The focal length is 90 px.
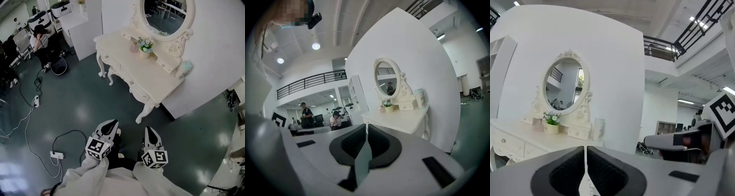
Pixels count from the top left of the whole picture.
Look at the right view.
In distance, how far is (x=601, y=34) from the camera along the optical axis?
39.52 inches

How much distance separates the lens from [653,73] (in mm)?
2819

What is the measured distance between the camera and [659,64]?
8.763ft

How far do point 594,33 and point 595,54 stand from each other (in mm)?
321

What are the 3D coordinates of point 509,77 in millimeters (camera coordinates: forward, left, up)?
(790, 1422, 318)

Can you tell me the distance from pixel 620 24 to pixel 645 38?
7.298 feet

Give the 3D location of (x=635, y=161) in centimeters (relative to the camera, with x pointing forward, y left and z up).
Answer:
(7.6, -2.3, -5.5)

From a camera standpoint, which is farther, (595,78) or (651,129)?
(651,129)

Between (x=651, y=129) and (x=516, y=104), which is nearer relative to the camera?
(x=516, y=104)

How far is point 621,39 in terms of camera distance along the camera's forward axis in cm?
101.7

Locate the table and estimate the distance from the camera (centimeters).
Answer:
(523, 139), 35.9 centimeters

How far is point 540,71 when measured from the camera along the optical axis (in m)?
0.860

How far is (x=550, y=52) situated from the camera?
2.990 ft

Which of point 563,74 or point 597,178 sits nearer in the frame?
point 597,178

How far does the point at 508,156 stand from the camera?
1.034ft

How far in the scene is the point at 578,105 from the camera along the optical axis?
0.803 m

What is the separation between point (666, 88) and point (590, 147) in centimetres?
443.3

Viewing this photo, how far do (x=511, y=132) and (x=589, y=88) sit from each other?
74.7cm
